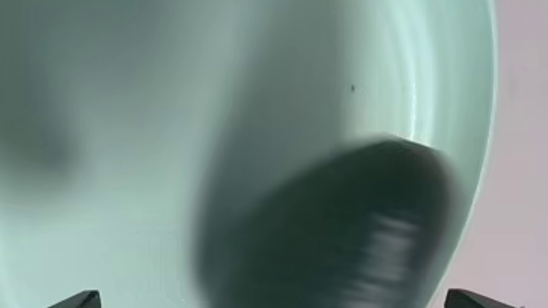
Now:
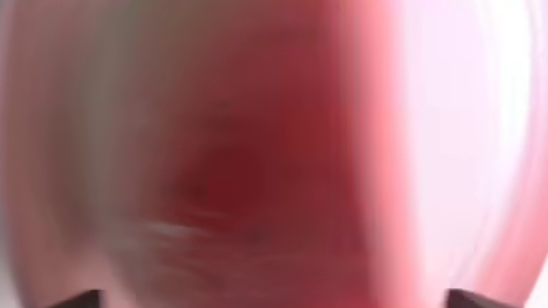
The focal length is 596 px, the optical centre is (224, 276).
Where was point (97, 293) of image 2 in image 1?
on the gripper
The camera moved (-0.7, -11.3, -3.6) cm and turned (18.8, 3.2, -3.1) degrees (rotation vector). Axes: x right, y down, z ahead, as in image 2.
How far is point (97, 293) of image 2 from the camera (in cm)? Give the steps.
Same point in image 1: it moves with the camera, so can't triangulate
Depth by eye ~ 12.3 cm
